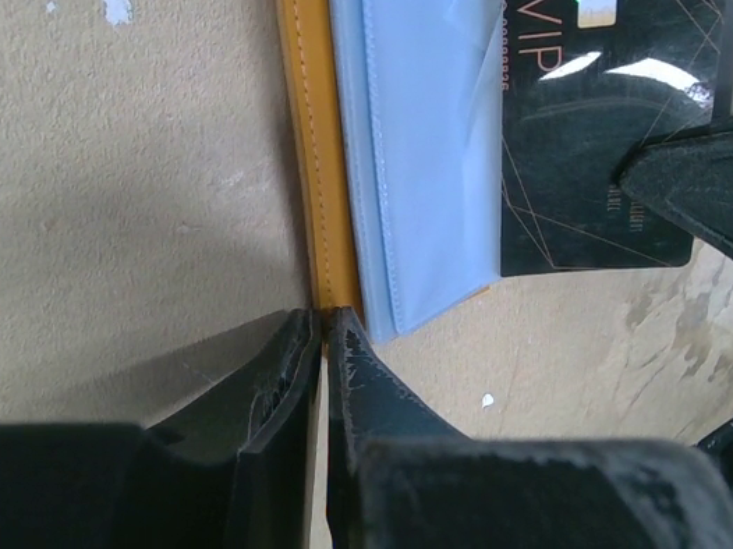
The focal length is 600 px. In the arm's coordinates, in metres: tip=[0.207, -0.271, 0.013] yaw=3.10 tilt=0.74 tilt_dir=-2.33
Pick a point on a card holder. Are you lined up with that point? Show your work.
Card holder: at (303, 131)
Spot straight below the gripper: (312, 311)
Gap right in the picture ≈ -0.005 m
Gap up in the picture ≈ 0.047 m
Picture right, in the arm's axes = (cos(yaw), sin(yaw)) = (cos(3.10), sin(3.10)) = (-0.999, 0.042)
Picture up, in the arm's axes = (-sin(yaw), cos(yaw)) = (-0.042, -0.999)
Move = gap right · picture right + gap up · picture up = -0.005 · (-0.999, 0.042) + 0.047 · (-0.042, -0.999) = (0.003, -0.047) m
New position = tip + move = (0.207, -0.271) + (0.003, -0.047) = (0.210, -0.318) m
Length of the move = √(0.003² + (-0.047)²) = 0.047 m
Lined up (within 0.02 m)? 0.047 ≥ 0.02, so no
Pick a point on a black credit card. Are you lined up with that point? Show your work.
Black credit card: at (606, 89)
Spot straight below the gripper: (312, 311)
Gap right in the picture ≈ 0.073 m
Gap up in the picture ≈ 0.055 m
Picture right, in the arm's axes = (cos(yaw), sin(yaw)) = (cos(3.10), sin(3.10)) = (-0.999, 0.042)
Picture up, in the arm's axes = (-sin(yaw), cos(yaw)) = (-0.042, -0.999)
Move = gap right · picture right + gap up · picture up = 0.073 · (-0.999, 0.042) + 0.055 · (-0.042, -0.999) = (-0.075, -0.052) m
New position = tip + move = (0.207, -0.271) + (-0.075, -0.052) = (0.132, -0.323) m
Length of the move = √((-0.075)² + (-0.052)²) = 0.091 m
Lined up (within 0.02 m)? 0.091 ≥ 0.02, so no
